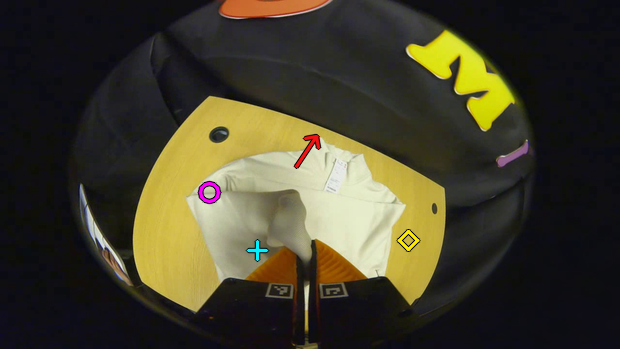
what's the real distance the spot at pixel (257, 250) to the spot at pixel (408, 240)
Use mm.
The segment joining the spot at pixel (257, 250) and the spot at pixel (408, 240) has a length of 428 mm.
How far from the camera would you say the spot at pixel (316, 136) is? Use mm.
The camera sees the spot at pixel (316, 136) at a depth of 413 mm.
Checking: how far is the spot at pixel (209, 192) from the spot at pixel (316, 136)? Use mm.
The spot at pixel (209, 192) and the spot at pixel (316, 136) sit about 312 mm from each other.
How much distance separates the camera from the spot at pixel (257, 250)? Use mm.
In this image, the depth of the spot at pixel (257, 250) is roughly 239 mm.
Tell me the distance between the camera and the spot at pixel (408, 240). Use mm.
The estimated depth of the spot at pixel (408, 240) from the camera is 374 mm.
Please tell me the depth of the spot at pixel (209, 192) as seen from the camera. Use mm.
The spot at pixel (209, 192) sits 271 mm from the camera.
